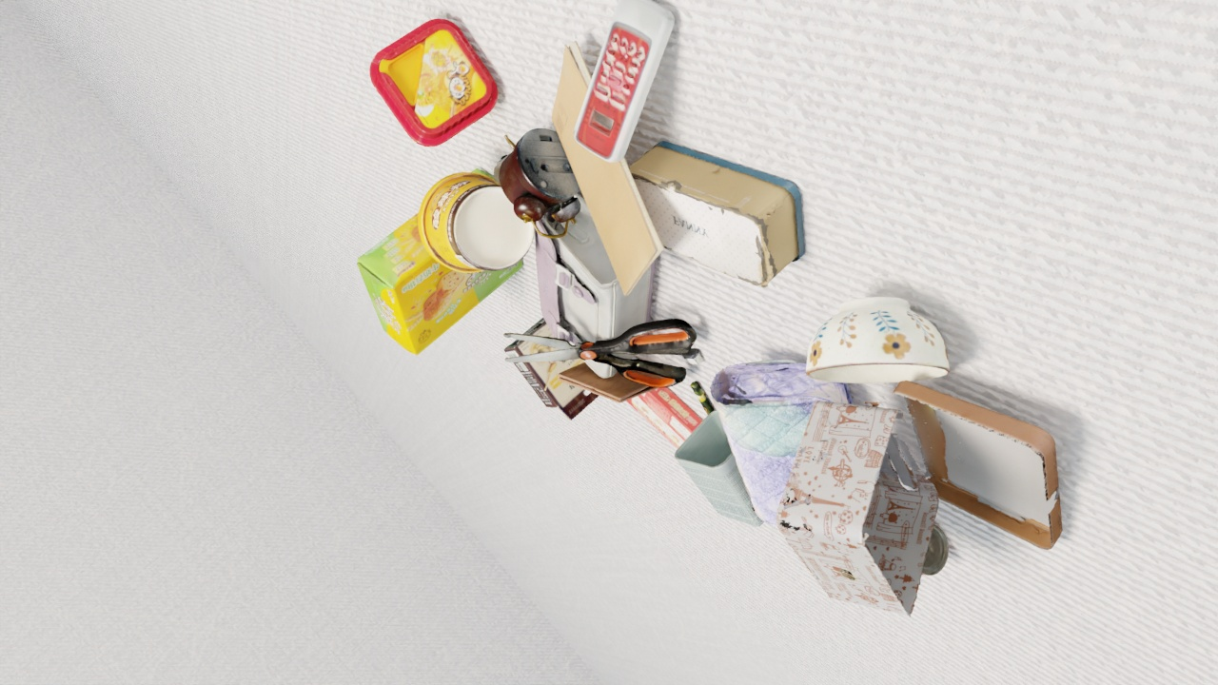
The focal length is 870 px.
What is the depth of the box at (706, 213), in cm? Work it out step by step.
Endpoints: (634, 180), (804, 238)
Actual size ~ 16.4 cm
Apparent size = sqrt((804 - 634)**2 + (238 - 180)**2) = 180 px
Depth = focal length * actual size / apparent size = 870 * 16.4 / 180 = 79.3 cm
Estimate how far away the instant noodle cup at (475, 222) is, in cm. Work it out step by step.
Endpoints: (418, 225), (532, 225)
Actual size ~ 13.1 cm
Apparent size = 532 - 418 = 114 px
Depth = focal length * actual size / apparent size = 870 * 13.1 / 114 = 100.0 cm
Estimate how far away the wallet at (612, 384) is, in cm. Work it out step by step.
Endpoints: (563, 371), (638, 394)
Actual size ~ 9.9 cm
Apparent size = sqrt((638 - 563)**2 + (394 - 371)**2) = 78 px
Depth = focal length * actual size / apparent size = 870 * 9.9 / 78 = 110.4 cm
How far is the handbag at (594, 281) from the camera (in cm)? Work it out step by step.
Endpoints: (582, 198), (582, 341)
Actual size ~ 16.9 cm
Apparent size = 341 - 198 = 143 px
Depth = focal length * actual size / apparent size = 870 * 16.9 / 143 = 102.8 cm
